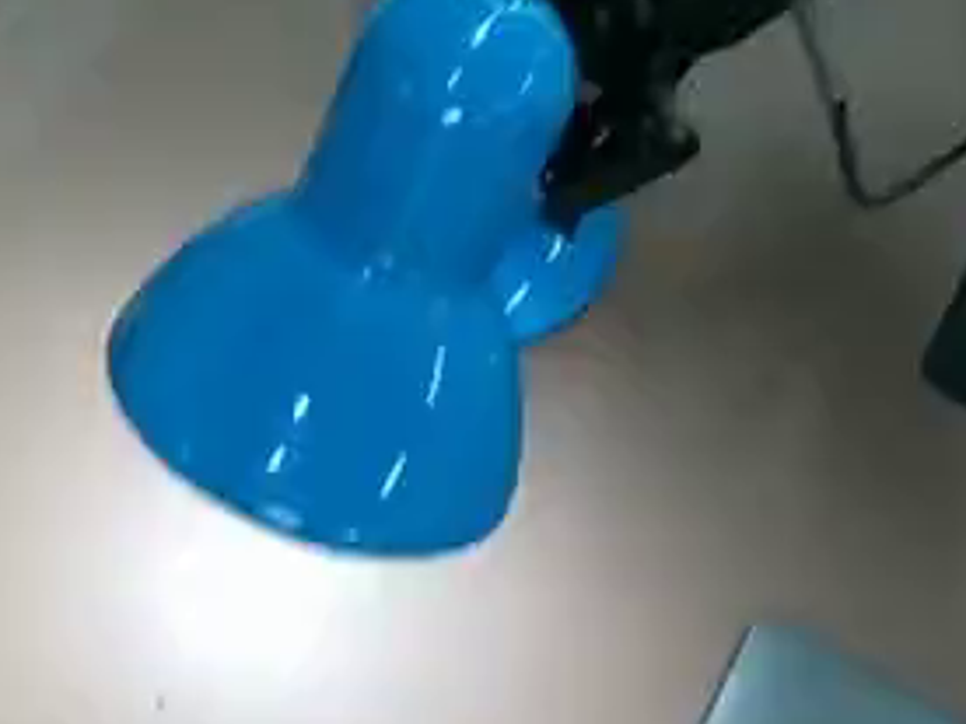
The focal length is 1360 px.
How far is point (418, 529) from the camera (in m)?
0.33
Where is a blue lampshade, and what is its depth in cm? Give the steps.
Position in the image: (355, 327)
Edges: (294, 534), (372, 19)
Apparent span = √((372 - 294)² + (534 - 19)²) = 521 px
Actual span ≈ 12.0 cm
Depth = focal length × actual span / apparent span = 1360 × 12.0 / 521 = 31.3 cm
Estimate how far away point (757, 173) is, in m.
0.66
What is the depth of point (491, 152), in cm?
30.7
